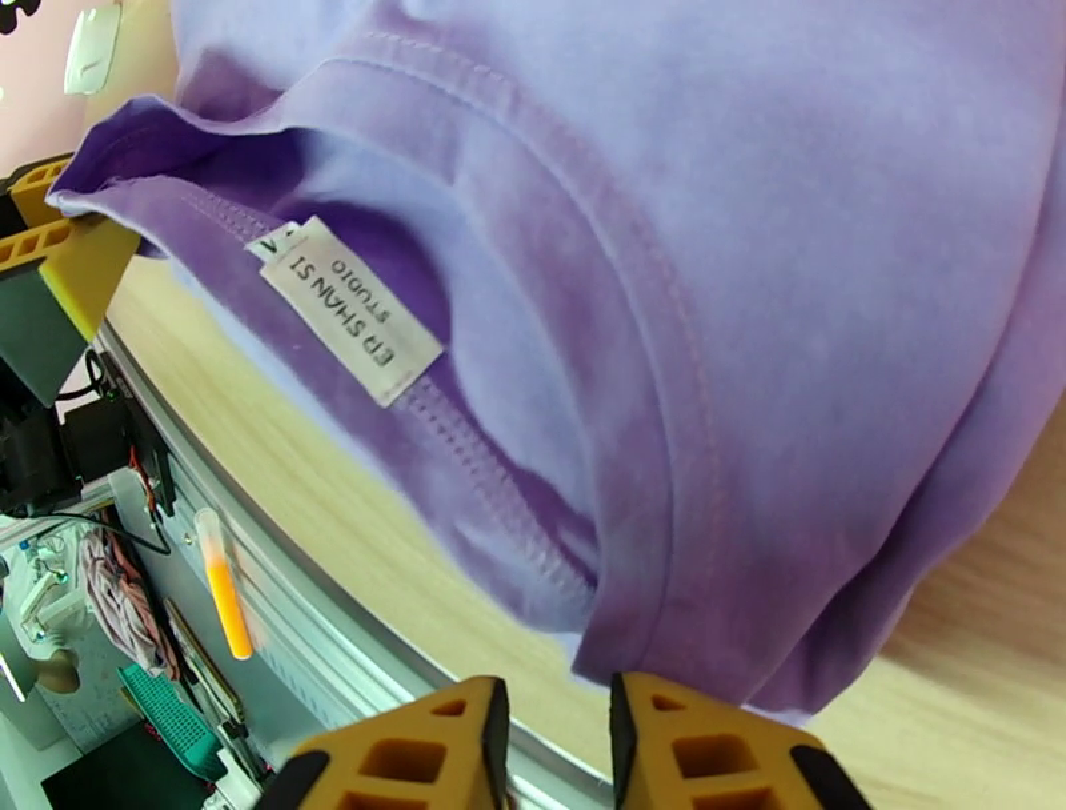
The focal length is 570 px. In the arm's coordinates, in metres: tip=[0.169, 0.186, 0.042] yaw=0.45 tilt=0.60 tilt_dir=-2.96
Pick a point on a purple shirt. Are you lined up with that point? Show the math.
Purple shirt: pixel (746, 267)
Where the gripper would land if lowered vertically: (615, 640)
Offset right in the image ≈ 0.019 m
Offset up in the image ≈ 0.071 m
Image right, in the arm's axes = (cos(yaw), sin(yaw)) = (cos(0.45), sin(0.45)) = (0.900, 0.435)
Image up, in the arm's axes = (-sin(yaw), cos(yaw)) = (-0.435, 0.900)
Move = offset right · image right + offset up · image up = 0.019 · (0.900, 0.435) + 0.071 · (-0.435, 0.900) = (-0.014, 0.072) m
Goal = tip + move = (0.169, 0.186) + (-0.014, 0.072) = (0.155, 0.258) m
Distance to move = √((-0.014)² + 0.072²) = 0.073 m
Lined up (within 0.02 m)? 0.073 ≥ 0.02, so no
